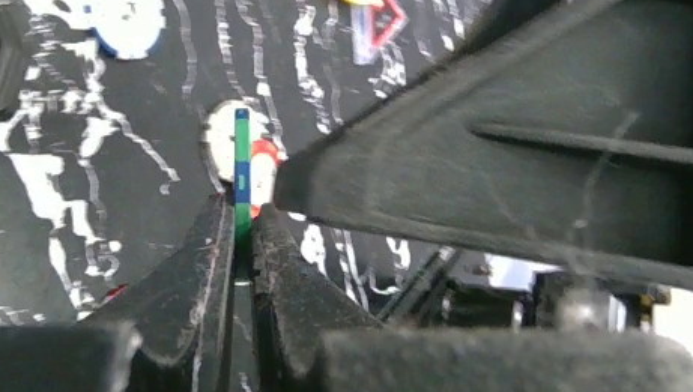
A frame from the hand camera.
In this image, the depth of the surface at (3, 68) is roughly 152 mm.
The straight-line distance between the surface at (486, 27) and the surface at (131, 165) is 148 mm.
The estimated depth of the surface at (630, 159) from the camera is 137 mm.
